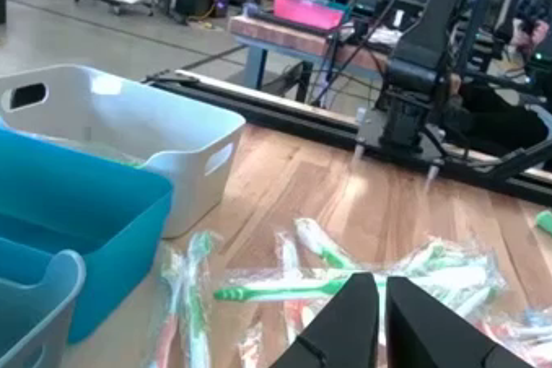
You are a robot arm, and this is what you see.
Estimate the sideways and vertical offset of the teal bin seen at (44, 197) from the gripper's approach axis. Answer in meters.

It's 0.237m left and 0.071m down in the gripper's frame.

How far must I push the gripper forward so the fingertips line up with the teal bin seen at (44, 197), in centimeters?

Roughly 29.6cm.

